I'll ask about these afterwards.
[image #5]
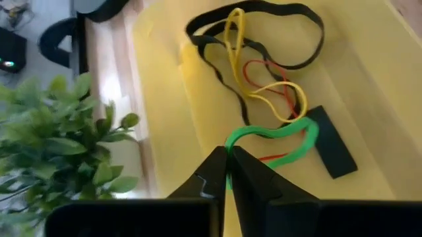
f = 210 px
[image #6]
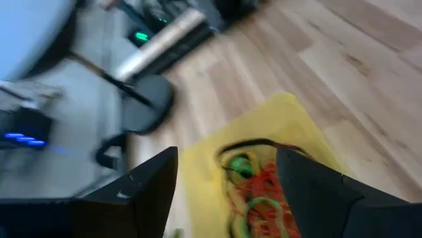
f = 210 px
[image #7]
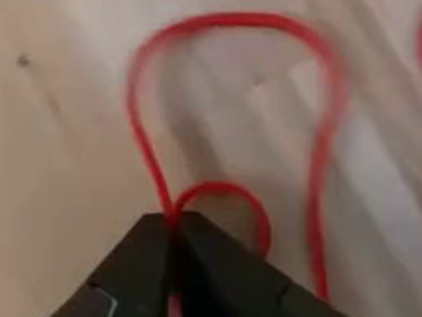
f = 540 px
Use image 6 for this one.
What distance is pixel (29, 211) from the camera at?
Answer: about 3.4 centimetres
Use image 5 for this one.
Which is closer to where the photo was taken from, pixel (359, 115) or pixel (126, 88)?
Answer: pixel (359, 115)
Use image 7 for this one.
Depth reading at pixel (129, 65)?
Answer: about 10.6 centimetres
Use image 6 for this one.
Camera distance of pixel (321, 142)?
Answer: about 28.2 centimetres
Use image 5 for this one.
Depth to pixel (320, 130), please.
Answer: about 16.3 centimetres
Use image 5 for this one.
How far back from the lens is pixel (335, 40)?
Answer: about 18.9 centimetres
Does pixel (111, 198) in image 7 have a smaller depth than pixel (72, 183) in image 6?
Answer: yes
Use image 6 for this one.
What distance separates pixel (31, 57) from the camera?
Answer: about 29.1 centimetres
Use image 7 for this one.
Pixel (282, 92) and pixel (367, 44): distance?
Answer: about 1.8 centimetres
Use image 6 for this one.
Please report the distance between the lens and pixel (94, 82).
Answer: about 304.8 centimetres
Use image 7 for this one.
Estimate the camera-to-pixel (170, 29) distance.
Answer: about 10.6 centimetres
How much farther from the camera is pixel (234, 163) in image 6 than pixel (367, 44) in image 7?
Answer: 20.1 centimetres
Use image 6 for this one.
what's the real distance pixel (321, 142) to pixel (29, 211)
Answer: about 30.4 centimetres
